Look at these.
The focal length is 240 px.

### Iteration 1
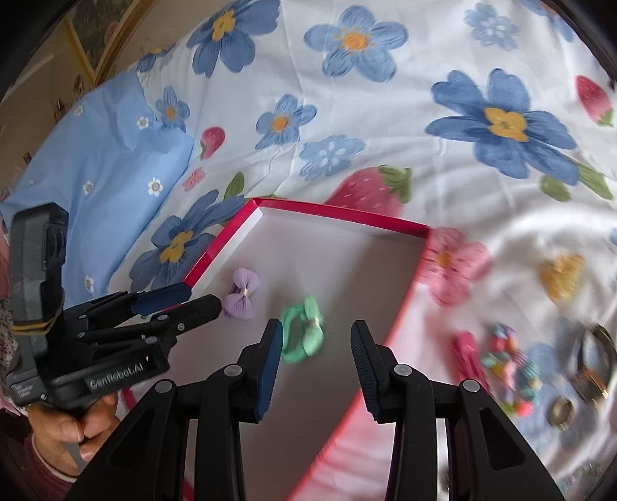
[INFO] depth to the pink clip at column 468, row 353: 12.8 cm.
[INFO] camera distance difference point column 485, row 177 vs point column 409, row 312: 3.8 cm.
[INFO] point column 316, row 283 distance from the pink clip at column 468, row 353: 13.6 cm.

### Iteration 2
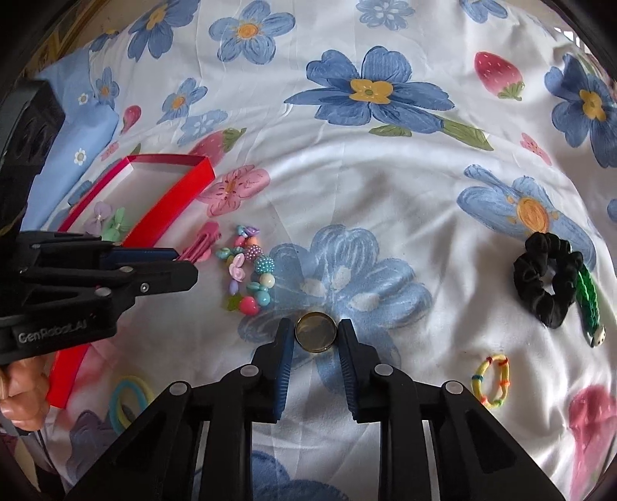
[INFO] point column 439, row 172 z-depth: 18.9 cm.
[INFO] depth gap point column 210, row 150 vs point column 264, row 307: 14.9 cm.
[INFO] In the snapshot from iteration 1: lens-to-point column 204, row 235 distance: 32.8 cm.
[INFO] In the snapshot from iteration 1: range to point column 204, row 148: 56.0 cm.
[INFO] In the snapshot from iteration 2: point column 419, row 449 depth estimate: 4.2 cm.
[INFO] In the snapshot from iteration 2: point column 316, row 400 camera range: 10.0 cm.
